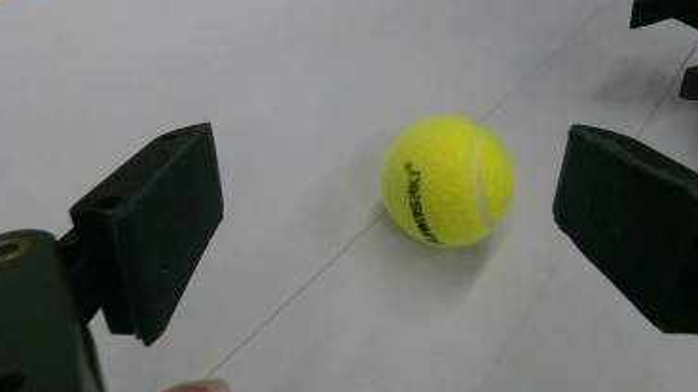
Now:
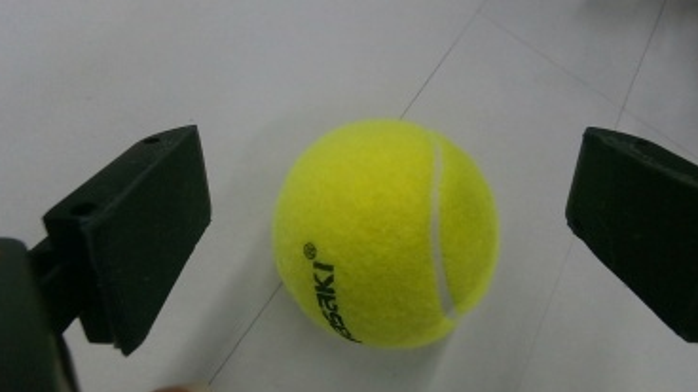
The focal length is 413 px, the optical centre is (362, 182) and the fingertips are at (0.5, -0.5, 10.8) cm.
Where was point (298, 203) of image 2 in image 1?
[403, 145]
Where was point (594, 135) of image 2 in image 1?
[579, 132]
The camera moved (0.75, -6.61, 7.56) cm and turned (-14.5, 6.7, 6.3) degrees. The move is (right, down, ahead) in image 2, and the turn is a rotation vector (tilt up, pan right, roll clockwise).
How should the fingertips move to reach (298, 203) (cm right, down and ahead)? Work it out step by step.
In image 1: (403, 145)
Lens distortion: small
With the camera's turn undone = (403, 145) rotated by (14.5, -6.7, -6.3) degrees = (345, 33)
Shift in y = 33 − 203 = -170 px
Pixels from centre = 33 − 182 = -149 px
Depth = (focal length × move down − pixels from centre × move ahead) ÷ shift = (413 × (-6.61) − (-149) × 7.56) ÷ (-170) = (-2729.93 − (-1126.44)) ÷ (-170) = -1603.49 ÷ (-170) = 9.4 cm
Right of the camera = (x − centre x) × depth ÷ focal length = (298 − 362) × 9.4 ÷ 413 = -1.5 cm
Down from the camera = (y − centre y) × depth ÷ focal length = (203 − 182) × 9.4 ÷ 413 = 0.5 cm
Offset = (right, down, depth) − fingertips = (-1.5, 0.5, 9.4) − (0.5, -0.5, 10.8) = (-2.0, 1.0, -1.4) cm
Between the fingers? yes
